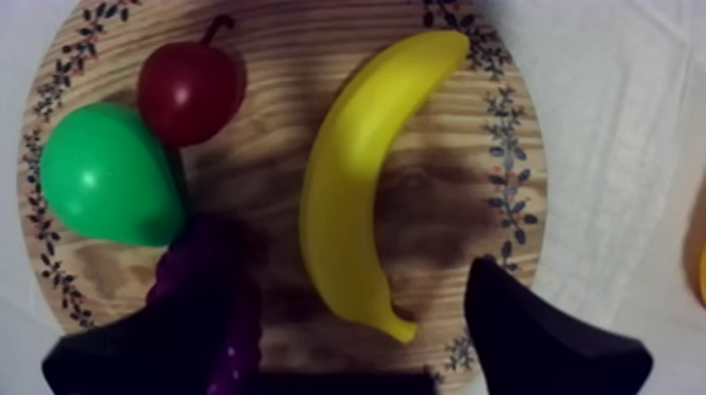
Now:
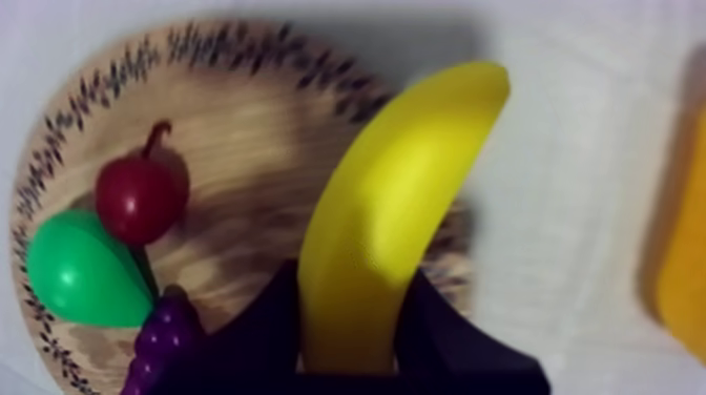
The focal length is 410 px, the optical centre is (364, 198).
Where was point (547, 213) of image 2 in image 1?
[615, 165]
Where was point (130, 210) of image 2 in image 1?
[180, 101]
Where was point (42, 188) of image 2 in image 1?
[66, 85]
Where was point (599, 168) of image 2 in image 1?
[664, 129]
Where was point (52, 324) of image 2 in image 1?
[56, 244]
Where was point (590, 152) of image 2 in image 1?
[658, 112]
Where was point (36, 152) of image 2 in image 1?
[66, 45]
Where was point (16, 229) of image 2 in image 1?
[29, 133]
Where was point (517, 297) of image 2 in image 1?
[577, 250]
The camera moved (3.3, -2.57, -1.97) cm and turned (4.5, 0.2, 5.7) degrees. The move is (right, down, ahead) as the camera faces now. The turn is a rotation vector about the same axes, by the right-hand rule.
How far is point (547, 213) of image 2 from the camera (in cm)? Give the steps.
Match in image 1: (615, 165)
Lens distortion: too large to triangulate
Depth by eye ~ 22.1 cm
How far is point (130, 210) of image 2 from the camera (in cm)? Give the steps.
Match in image 1: (180, 101)
Lens distortion: too large to triangulate
Depth by eye ~ 16.6 cm
